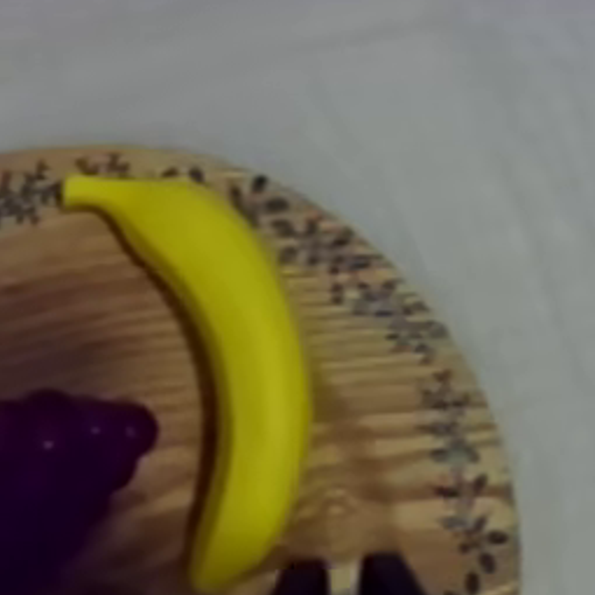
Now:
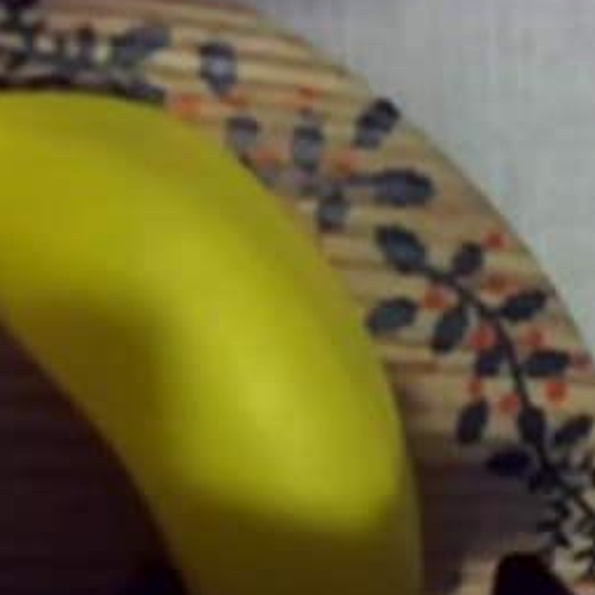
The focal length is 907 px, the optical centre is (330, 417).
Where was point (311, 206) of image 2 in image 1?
[244, 221]
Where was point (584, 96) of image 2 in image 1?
[369, 159]
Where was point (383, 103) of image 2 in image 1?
[264, 177]
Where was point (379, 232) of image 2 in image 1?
[275, 226]
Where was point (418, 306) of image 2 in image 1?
[300, 253]
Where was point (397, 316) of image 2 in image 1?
[292, 258]
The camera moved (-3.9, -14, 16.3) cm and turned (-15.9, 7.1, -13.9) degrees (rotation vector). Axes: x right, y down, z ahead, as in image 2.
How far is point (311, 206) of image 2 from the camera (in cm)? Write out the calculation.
Same point in image 1: (244, 221)
Lens distortion: small
Corrected for the turn = (244, 221) rotated by (15.9, -7.1, 13.9) degrees = (203, -104)
Shift in y = -104 - 206 = -310 px
Pixels from centre = -104 - 417 = -521 px
Depth = (focal length * move down - pixels from centre * move ahead) / shift = (907 * (-14) - (-521) * 16.3) / (-310) = (-12698 - (-8492.3)) / (-310) = -4205.7 / (-310) = 13.6 cm
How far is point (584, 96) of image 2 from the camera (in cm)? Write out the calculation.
Same point in image 1: (369, 159)
Lens distortion: too large to triangulate
Estimated depth ≈ 16.5 cm
